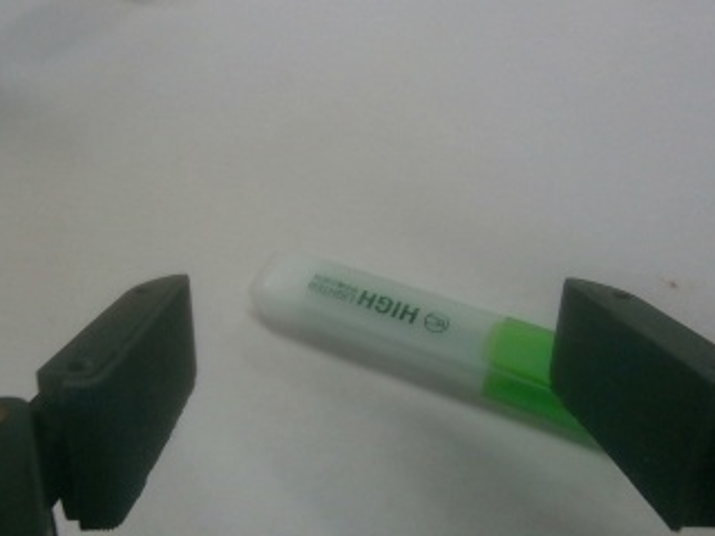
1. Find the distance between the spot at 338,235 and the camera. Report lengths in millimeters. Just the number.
190
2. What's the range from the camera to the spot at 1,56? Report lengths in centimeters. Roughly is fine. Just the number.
32
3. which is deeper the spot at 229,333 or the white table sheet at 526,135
white table sheet at 526,135
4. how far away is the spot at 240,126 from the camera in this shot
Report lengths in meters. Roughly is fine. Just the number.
0.24
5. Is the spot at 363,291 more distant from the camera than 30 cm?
No.
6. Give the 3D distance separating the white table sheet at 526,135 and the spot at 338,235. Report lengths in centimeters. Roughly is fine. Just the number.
9
